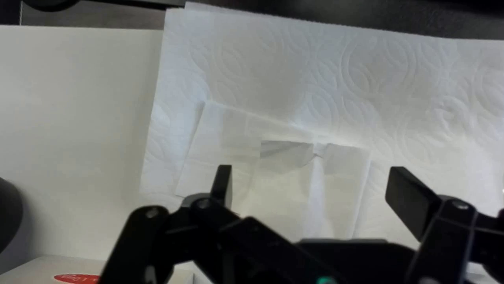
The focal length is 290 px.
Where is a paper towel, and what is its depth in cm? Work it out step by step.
Position in the image: (303, 195)
Opposite edges: (252, 177), (359, 203)
Apparent span = sqrt((359 - 252)**2 + (203 - 177)**2) = 110 px
Real span ~ 8.8 cm
Depth = focal length * real span / apparent span = 290 * 8.8 / 110 = 23.2 cm
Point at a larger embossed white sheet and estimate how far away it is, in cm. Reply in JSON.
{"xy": [399, 92], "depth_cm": 23.3}
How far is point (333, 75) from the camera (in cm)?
23.6
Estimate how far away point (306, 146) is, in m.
0.23
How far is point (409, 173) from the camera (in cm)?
14.5
